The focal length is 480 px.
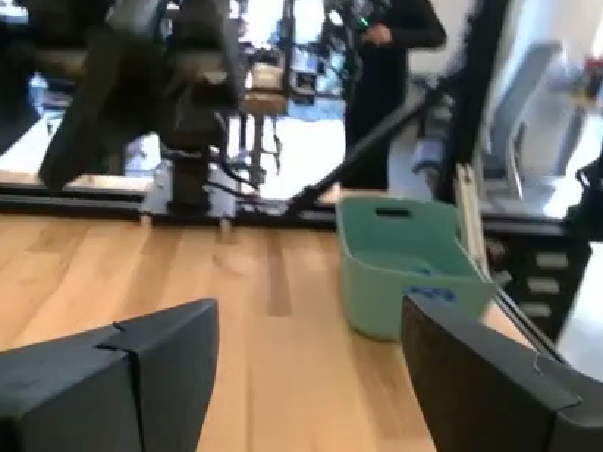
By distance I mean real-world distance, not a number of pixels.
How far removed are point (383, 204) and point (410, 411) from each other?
28.0 cm

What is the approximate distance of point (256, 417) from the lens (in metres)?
0.34

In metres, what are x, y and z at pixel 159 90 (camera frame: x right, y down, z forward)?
(-0.070, -0.067, 0.231)

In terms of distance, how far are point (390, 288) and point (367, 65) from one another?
1614 millimetres

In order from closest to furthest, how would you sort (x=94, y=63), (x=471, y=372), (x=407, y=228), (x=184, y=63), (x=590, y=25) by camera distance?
(x=471, y=372) < (x=94, y=63) < (x=184, y=63) < (x=407, y=228) < (x=590, y=25)

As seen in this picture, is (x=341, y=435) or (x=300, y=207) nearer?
(x=341, y=435)

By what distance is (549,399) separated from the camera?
6.2 cm

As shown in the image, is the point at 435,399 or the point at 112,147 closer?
the point at 435,399

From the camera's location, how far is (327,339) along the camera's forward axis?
443mm

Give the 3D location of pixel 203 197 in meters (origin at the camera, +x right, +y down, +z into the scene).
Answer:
(-0.139, -0.040, 0.660)

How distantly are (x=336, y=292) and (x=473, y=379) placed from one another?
1.485 feet

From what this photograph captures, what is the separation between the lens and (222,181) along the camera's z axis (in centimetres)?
72.3

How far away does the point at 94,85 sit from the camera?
0.21 meters

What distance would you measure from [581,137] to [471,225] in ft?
12.74

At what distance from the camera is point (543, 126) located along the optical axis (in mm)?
3882

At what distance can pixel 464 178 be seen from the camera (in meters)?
0.66

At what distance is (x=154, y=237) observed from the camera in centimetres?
60.0

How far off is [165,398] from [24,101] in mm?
243

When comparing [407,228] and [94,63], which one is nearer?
[94,63]

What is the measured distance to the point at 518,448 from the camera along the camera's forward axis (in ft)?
0.22

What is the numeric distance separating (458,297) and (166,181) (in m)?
0.47

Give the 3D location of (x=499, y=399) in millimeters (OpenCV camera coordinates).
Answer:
(28, 25, 70)

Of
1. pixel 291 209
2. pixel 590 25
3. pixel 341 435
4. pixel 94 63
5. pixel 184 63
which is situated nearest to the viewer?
pixel 94 63
